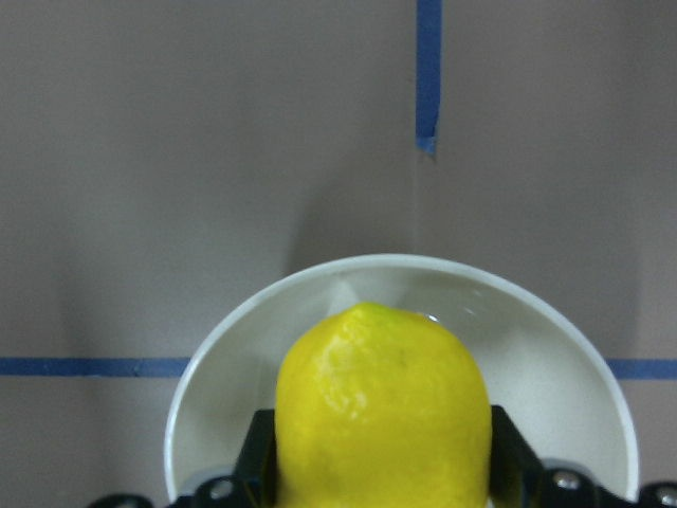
(1) How far in front of the tool tip does the bowl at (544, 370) sit along the tool axis, ignoring sideways offset?
1: 1.4 in
2: 2.9 in
Solution: 1: 1.4 in
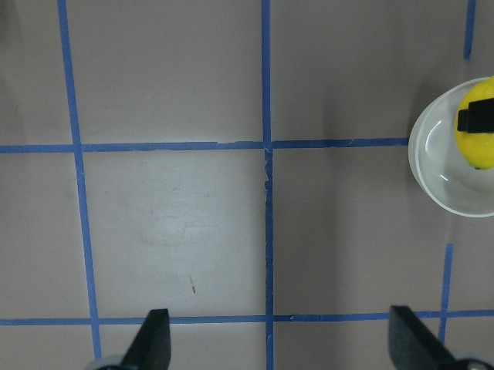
(2) How far in front of the tool tip does the bowl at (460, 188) sit along the tool axis, ignoring sideways offset?
1: 12.1 in
2: 19.8 in
3: 7.3 in
Solution: 1: 12.1 in
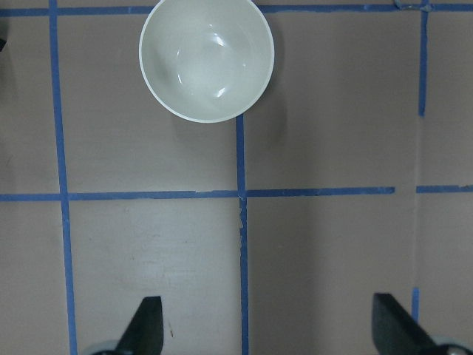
(3) How far in front of the tool tip does the bowl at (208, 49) sit along the tool axis, ignoring sideways offset?
1: 6.0 in
2: 3.0 in
3: 24.1 in
4: 12.0 in
Solution: 4: 12.0 in
